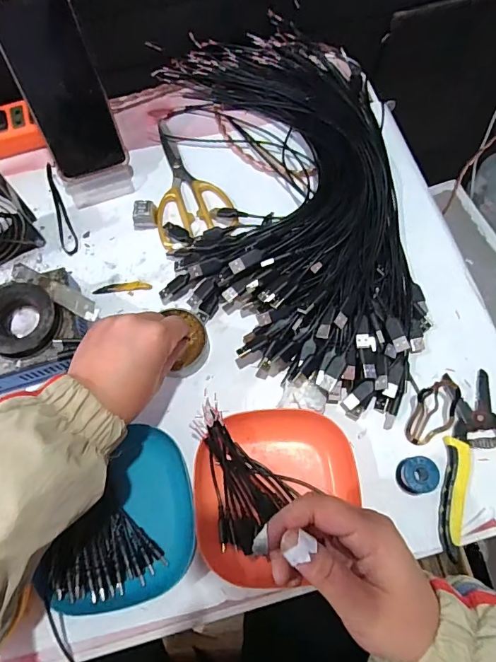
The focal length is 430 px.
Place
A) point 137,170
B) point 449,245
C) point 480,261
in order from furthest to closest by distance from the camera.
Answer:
point 480,261 > point 137,170 > point 449,245

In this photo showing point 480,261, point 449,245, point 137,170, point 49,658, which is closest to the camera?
point 49,658

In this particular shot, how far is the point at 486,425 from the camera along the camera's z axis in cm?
39.4

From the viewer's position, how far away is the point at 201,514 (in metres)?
0.362

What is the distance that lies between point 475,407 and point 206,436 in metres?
0.255

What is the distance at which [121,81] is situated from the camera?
1.735 ft

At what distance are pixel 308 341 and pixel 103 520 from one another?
0.242 m

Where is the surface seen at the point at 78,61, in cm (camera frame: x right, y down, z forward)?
(-16.7, -26.6, 42.2)

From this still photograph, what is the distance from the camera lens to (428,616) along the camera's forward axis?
9.96 inches

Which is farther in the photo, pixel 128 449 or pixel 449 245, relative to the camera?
pixel 449 245

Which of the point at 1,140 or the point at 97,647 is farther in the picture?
the point at 1,140

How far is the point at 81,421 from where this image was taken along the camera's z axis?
0.290 meters

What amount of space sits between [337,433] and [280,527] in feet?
0.453

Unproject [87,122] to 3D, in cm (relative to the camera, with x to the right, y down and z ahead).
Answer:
(-16.9, -22.1, 45.2)

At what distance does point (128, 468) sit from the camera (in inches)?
15.53

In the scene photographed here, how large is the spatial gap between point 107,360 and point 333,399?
216mm

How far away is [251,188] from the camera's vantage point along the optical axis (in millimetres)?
499

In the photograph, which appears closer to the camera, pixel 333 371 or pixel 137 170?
pixel 333 371

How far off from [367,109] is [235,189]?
19.6 cm

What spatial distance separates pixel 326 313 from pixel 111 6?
422 mm

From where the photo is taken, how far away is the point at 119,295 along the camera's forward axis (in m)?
0.462

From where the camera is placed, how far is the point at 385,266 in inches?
17.33

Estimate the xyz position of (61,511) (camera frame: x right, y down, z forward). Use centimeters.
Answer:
(-11.5, 11.1, 26.2)
